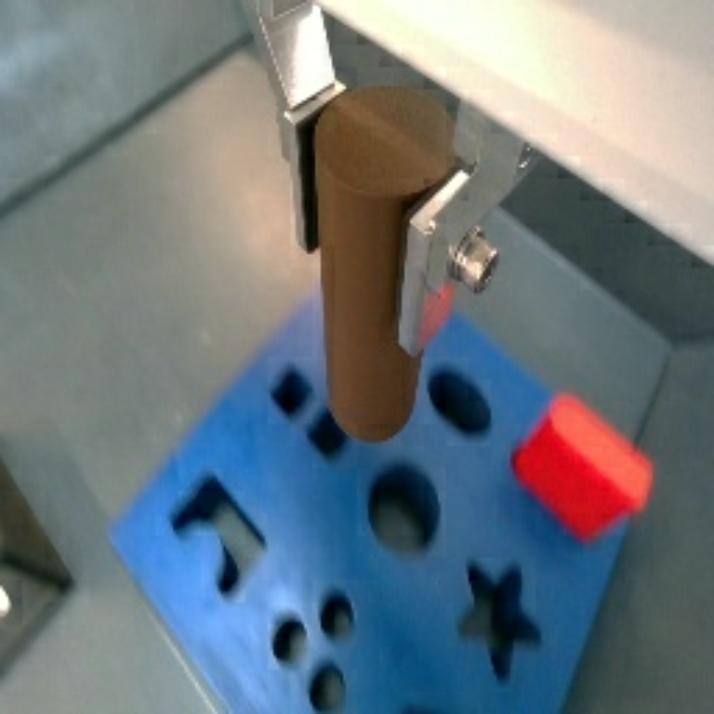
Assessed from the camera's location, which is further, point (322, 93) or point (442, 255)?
point (322, 93)

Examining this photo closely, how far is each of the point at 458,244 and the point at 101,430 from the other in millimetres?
306

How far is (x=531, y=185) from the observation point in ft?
1.281

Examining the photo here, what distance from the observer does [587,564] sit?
0.807 ft

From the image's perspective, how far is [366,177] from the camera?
0.115 metres

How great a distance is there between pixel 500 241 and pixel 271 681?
0.331 meters

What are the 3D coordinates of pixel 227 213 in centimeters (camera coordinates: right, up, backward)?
(-11.4, 10.1, -40.8)

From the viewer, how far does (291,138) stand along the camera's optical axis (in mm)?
130

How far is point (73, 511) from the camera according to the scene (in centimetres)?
29.7

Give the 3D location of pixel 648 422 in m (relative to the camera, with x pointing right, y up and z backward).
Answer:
(0.229, -0.038, -0.330)

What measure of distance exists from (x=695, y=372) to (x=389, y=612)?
278 mm

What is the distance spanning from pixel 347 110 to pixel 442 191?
38 mm

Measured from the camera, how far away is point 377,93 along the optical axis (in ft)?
0.435

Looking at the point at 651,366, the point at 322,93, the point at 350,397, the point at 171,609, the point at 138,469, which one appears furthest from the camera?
the point at 651,366

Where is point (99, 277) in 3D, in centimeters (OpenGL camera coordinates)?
(-21.6, 5.1, -37.4)

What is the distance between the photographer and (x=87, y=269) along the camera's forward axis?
0.377 m

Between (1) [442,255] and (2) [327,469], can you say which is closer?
(1) [442,255]

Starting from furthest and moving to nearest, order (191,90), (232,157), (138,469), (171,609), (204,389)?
(191,90) → (232,157) → (204,389) → (138,469) → (171,609)

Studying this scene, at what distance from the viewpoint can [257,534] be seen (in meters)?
0.258

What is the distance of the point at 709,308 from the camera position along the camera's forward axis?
33.6cm

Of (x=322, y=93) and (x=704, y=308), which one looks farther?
(x=704, y=308)

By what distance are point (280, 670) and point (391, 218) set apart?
0.187 metres

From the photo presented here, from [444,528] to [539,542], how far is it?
55 mm
